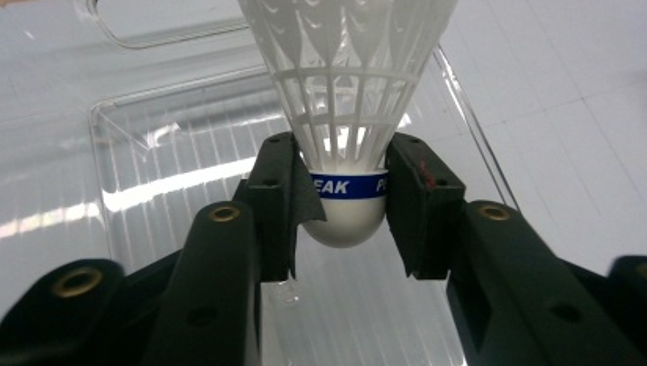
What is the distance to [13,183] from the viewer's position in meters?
0.17

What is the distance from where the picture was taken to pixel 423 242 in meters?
0.08

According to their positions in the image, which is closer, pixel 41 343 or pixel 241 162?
pixel 41 343

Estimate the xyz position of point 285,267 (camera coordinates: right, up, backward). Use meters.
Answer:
(-0.010, -0.021, -0.086)

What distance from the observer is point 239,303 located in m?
0.05

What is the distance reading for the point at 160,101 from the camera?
0.19m

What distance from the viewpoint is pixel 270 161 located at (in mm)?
95

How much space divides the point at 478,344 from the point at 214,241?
0.06 m

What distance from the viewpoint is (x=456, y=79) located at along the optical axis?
0.21m

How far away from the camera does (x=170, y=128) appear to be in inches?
7.35

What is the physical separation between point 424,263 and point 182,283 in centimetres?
5.7

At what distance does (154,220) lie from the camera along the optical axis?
0.17 metres

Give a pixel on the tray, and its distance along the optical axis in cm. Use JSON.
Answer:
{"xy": [162, 165], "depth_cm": 18.1}

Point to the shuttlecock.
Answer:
(347, 112)

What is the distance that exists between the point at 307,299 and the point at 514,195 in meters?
0.13

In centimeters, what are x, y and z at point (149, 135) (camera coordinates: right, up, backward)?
(-9.4, 2.6, -18.4)

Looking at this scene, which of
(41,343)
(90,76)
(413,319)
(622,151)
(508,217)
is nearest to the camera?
(41,343)

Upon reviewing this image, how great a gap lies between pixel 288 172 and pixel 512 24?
226mm

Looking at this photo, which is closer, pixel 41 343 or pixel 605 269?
pixel 41 343
